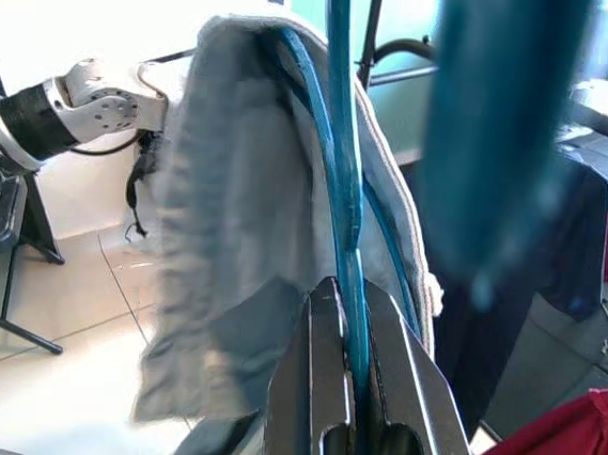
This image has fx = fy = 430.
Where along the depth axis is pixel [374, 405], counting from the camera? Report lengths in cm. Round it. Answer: 7 centimetres.
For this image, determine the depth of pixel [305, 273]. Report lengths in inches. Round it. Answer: Roughly 7 inches from the viewpoint.
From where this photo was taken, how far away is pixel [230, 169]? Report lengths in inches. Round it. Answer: Looks like 6 inches.
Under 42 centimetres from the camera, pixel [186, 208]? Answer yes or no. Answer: Yes.
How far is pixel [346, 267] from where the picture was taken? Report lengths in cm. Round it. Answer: Around 8 centimetres.
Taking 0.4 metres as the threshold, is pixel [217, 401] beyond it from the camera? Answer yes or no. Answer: No.
